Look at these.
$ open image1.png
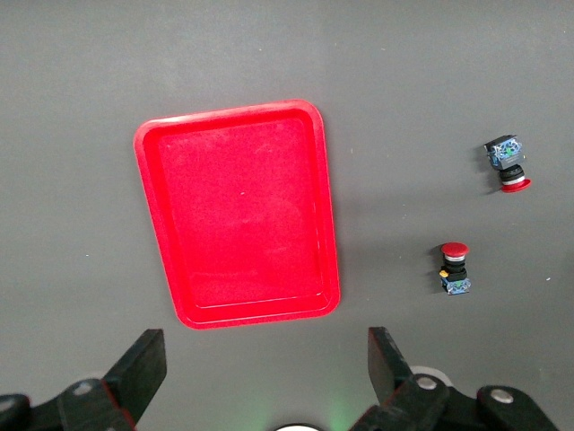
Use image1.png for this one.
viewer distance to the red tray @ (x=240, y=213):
53.6 centimeters
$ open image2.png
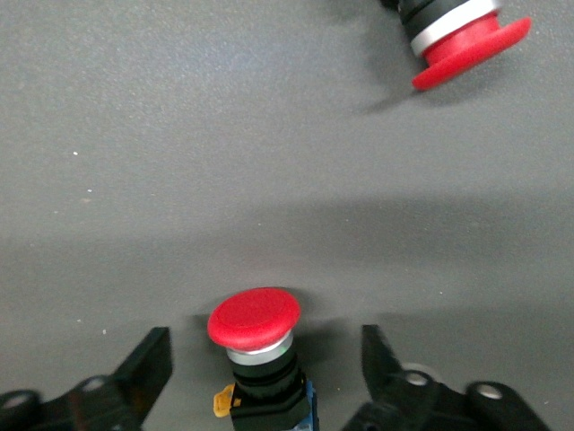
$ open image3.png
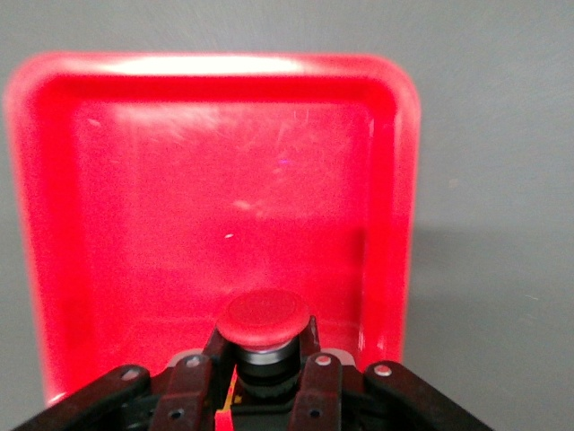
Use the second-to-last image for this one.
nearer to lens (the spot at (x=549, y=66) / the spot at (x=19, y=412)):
the spot at (x=19, y=412)
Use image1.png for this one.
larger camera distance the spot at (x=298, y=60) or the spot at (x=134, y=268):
the spot at (x=134, y=268)
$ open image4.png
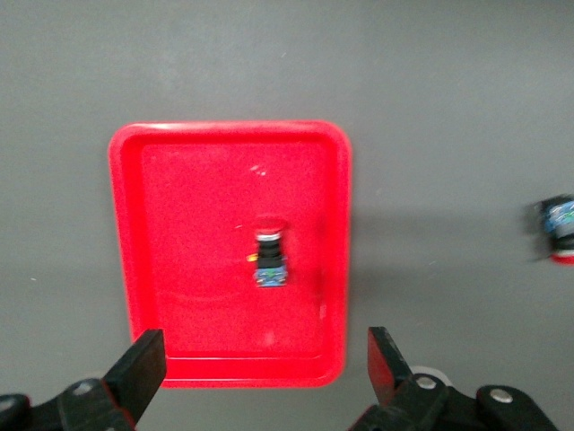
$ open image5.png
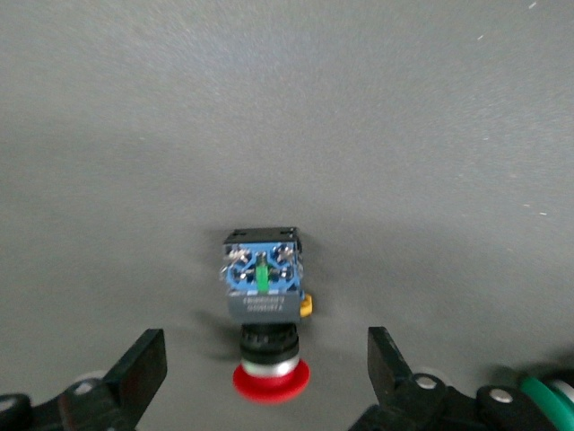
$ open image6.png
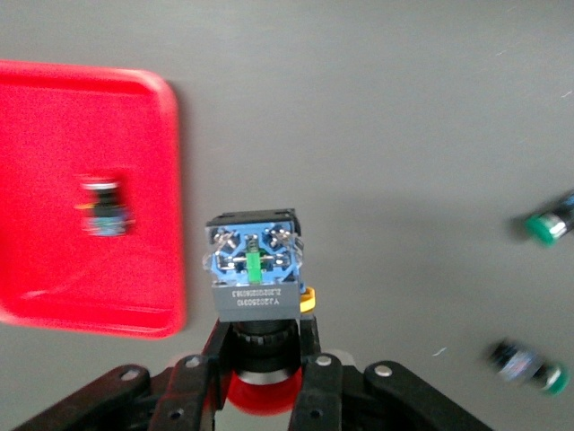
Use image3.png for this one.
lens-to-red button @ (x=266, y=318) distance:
14.5 centimeters
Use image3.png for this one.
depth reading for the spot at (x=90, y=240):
26.8 centimeters
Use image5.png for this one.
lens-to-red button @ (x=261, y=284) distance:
15.4 centimeters
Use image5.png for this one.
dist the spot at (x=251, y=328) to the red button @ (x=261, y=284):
2.4 centimeters
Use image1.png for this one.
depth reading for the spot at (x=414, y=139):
50.6 centimeters
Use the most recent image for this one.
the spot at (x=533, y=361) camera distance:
44.0 centimeters
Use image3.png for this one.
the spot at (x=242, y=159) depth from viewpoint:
25.6 centimeters
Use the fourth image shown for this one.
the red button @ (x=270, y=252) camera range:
40.5 centimeters
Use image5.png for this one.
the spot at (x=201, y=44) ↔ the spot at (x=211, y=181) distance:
6.3 centimeters
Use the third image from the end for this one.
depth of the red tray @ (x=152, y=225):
42.2 centimeters
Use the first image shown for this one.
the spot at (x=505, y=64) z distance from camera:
47.6 centimeters
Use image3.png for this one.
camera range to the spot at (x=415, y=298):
28.1 centimeters
